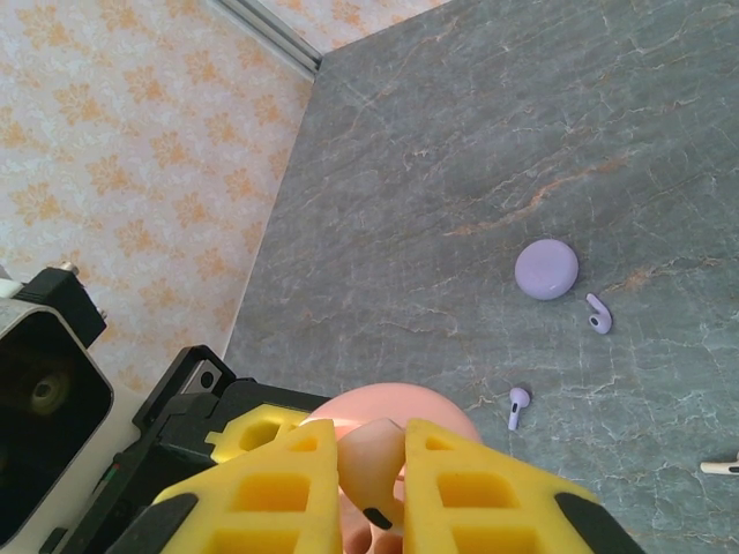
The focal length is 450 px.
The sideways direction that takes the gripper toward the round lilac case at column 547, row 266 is right.
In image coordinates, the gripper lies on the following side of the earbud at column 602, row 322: left.
